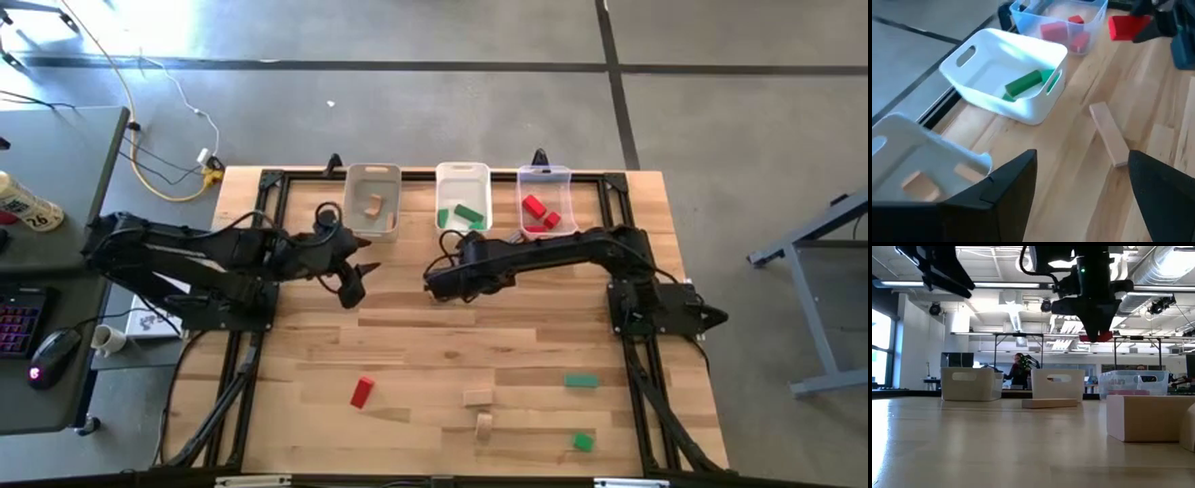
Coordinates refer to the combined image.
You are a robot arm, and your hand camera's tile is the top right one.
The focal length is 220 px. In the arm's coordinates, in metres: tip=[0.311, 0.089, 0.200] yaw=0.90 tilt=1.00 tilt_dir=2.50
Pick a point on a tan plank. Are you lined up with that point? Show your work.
Tan plank: pixel (1109, 133)
Going straight down, the gripper lands at: (1085, 239)
Offset right in the picture ≈ 0.047 m
Offset up in the picture ≈ 0.152 m
Picture right, in the arm's axes = (cos(yaw), sin(yaw)) = (cos(0.90), sin(0.90)) = (0.622, 0.783)
Picture up, in the arm's axes = (-sin(yaw), cos(yaw)) = (-0.783, 0.622)
Move = offset right * picture right + offset up * picture up = 0.047 * (0.622, 0.783) + 0.152 * (-0.783, 0.622) = (-0.090, 0.131) m
Target = tip + move = (0.311, 0.089) + (-0.090, 0.131) = (0.221, 0.220) m
Distance to move = sqrt((-0.090)^2 + 0.131^2) = 0.159 m
Lined up (within 0.02 m)? 0.159 >= 0.02, so no
